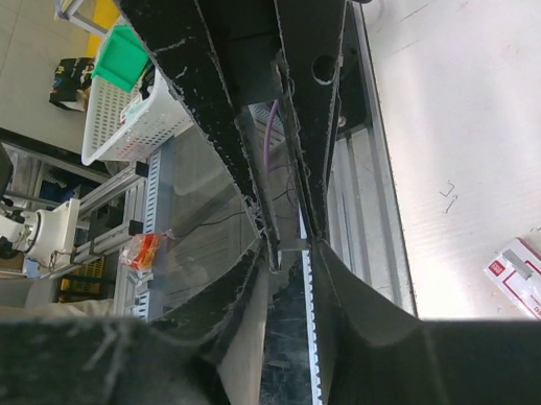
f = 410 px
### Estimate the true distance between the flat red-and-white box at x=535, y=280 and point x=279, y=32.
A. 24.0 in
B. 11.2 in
B.

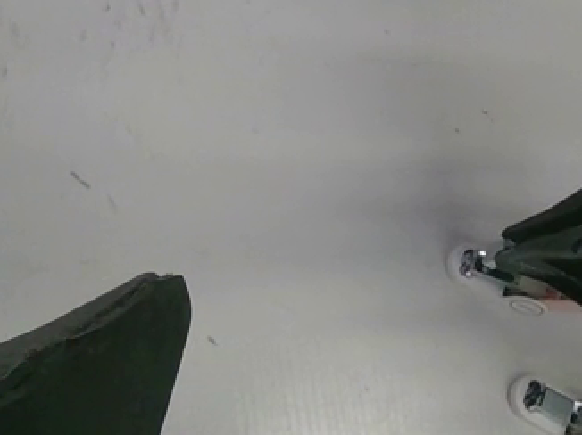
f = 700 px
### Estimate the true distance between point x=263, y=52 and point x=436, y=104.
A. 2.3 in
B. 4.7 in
B.

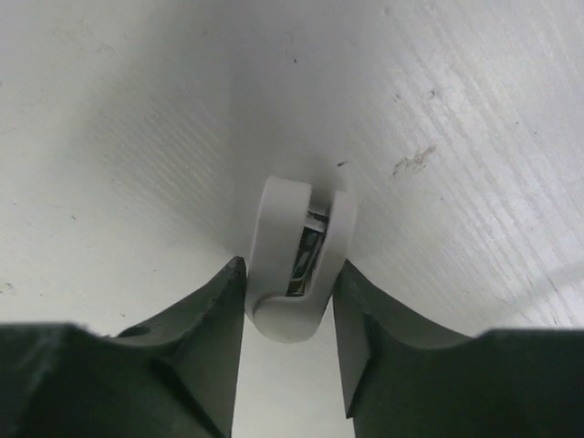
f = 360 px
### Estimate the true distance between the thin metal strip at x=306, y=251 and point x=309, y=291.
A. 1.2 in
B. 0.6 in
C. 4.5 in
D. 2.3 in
B.

